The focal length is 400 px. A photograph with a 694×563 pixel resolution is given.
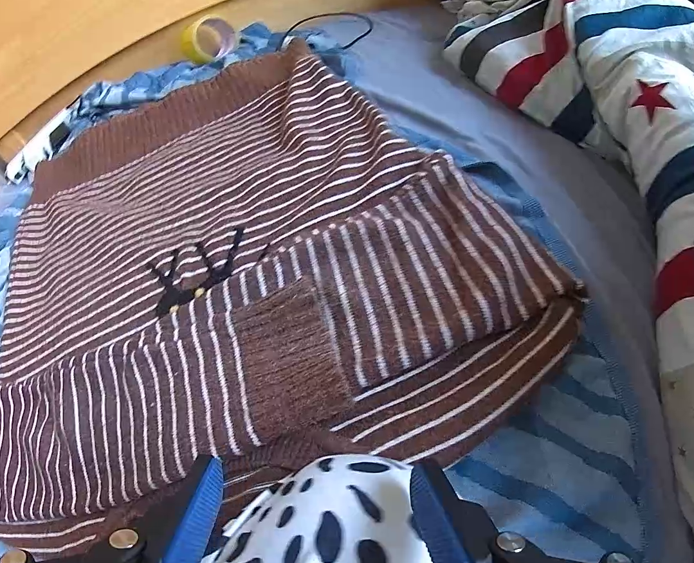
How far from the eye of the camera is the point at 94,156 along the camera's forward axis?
1.415 feet

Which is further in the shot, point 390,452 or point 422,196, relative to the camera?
point 422,196

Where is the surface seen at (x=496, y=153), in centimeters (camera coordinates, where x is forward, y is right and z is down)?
(34.1, 13.9, -12.3)

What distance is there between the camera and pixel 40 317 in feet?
1.03

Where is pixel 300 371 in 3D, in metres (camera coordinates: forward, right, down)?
(0.230, -0.027, 0.053)

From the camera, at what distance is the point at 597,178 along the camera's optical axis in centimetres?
30.9

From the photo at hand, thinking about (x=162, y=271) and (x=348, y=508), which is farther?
(x=162, y=271)

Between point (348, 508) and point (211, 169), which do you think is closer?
point (348, 508)

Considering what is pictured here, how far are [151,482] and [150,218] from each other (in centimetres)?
24.4

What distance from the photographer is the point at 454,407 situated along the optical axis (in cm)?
21.4

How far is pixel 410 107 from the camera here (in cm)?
39.4

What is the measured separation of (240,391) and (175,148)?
12.04 inches

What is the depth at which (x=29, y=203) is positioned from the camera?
1.377 ft

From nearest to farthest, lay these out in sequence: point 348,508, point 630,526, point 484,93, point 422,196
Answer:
point 348,508 < point 630,526 < point 422,196 < point 484,93

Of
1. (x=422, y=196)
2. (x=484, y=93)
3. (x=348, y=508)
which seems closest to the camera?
(x=348, y=508)

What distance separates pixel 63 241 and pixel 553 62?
1.811 feet

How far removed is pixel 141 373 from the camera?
0.25 meters

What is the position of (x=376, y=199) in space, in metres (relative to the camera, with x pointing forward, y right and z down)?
(0.296, 0.023, -0.062)

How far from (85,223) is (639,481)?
541 mm

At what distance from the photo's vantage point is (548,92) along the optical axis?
0.34m

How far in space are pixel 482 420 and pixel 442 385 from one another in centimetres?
3.2

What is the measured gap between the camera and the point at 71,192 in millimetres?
409

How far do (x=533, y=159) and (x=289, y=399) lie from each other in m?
0.30
